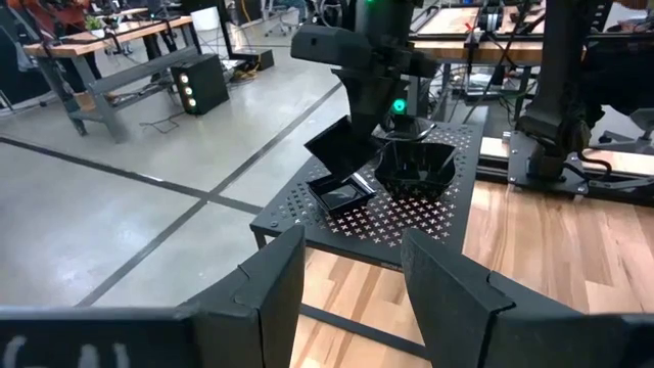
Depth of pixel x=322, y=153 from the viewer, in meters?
About 0.352 meters
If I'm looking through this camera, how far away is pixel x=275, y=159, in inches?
About 98.8 inches
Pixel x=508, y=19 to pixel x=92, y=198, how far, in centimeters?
About 277.9 centimeters
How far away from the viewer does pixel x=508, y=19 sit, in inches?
About 63.3 inches
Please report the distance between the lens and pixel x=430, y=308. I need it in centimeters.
About 8.4 centimeters
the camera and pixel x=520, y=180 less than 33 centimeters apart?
No
